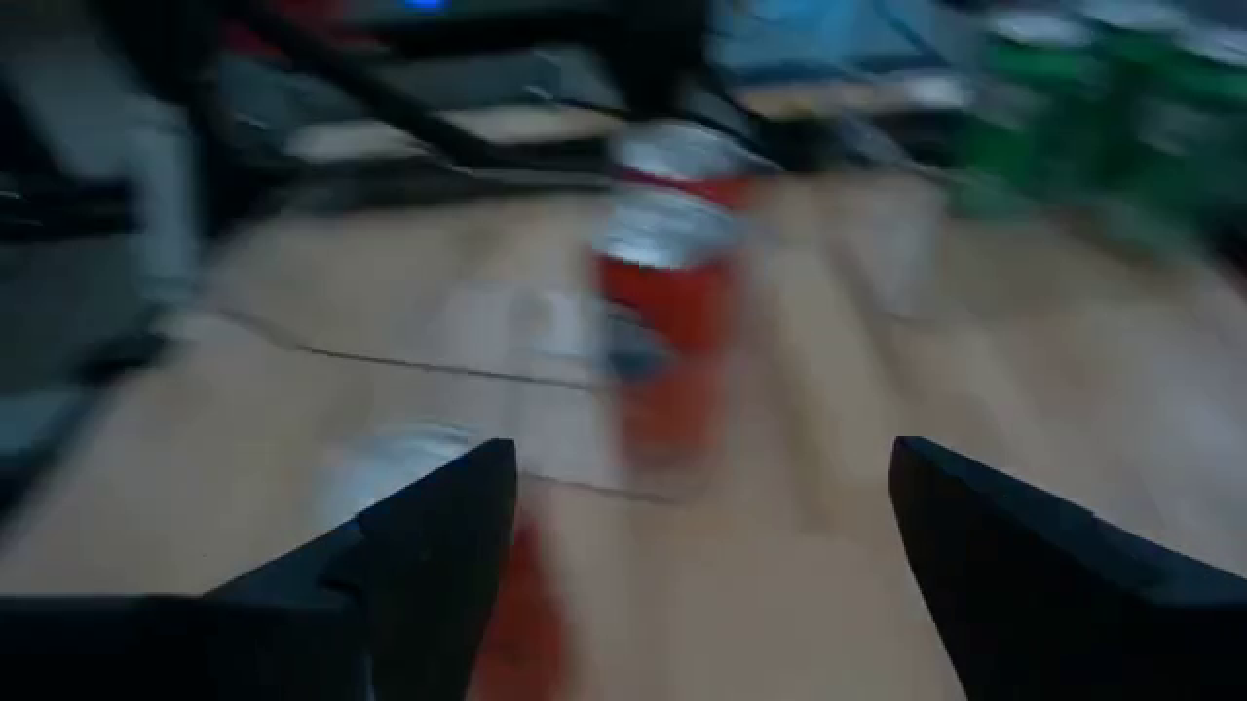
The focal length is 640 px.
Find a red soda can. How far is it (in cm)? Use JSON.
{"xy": [665, 246], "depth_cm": 25.1}
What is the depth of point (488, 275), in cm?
46.8
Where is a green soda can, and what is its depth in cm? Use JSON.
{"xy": [1179, 184], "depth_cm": 37.6}
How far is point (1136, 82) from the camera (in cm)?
38.8
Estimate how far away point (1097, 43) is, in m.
0.395
